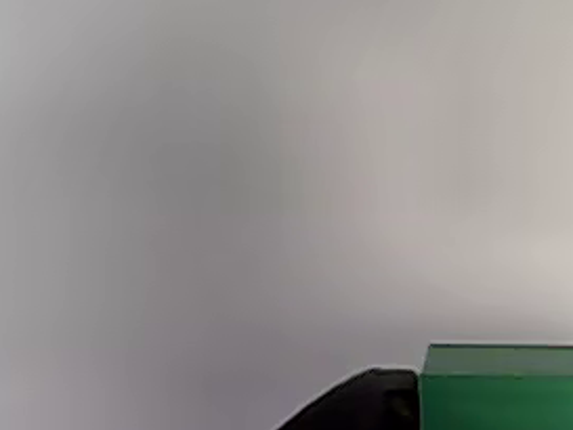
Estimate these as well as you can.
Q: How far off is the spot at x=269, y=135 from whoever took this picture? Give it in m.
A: About 0.153 m.
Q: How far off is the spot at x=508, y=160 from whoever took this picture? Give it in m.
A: About 0.140 m.
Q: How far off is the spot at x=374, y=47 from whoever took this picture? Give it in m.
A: About 0.146 m.
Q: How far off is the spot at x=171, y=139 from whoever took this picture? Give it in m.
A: About 0.159 m.
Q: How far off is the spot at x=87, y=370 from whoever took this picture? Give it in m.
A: About 0.168 m.
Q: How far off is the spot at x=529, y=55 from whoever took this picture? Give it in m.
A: About 0.138 m.
